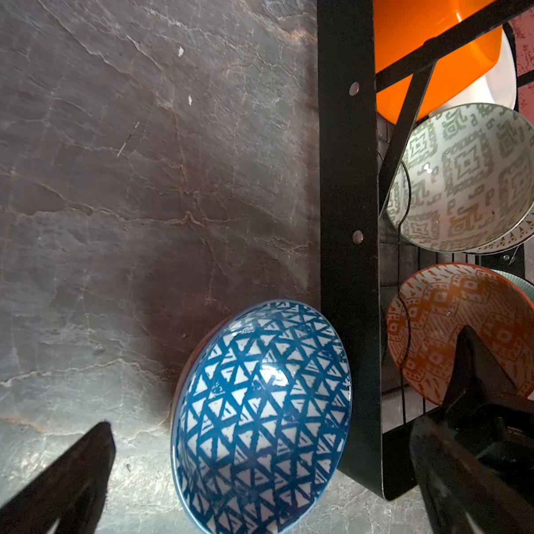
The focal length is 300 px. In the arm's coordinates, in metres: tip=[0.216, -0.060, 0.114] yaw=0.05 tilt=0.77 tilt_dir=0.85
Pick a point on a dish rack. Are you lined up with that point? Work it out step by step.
Dish rack: at (347, 185)
Going straight down, the gripper lands at: (160, 364)
Gap right in the picture ~ 0.113 m
Gap up in the picture ~ 0.110 m
Picture right, in the arm's axes = (cos(yaw), sin(yaw)) = (cos(0.05), sin(0.05)) = (0.999, 0.050)
Picture up, in the arm's axes = (-sin(yaw), cos(yaw)) = (-0.050, 0.999)
Move = gap right * picture right + gap up * picture up = 0.113 * (0.999, 0.050) + 0.110 * (-0.050, 0.999) = (0.107, 0.116) m
New position = tip + move = (0.216, -0.060) + (0.107, 0.116) = (0.323, 0.056) m
Distance to move = sqrt(0.107**2 + 0.116**2) = 0.158 m
Lined up (within 0.02 m)? 0.158 >= 0.02, so no
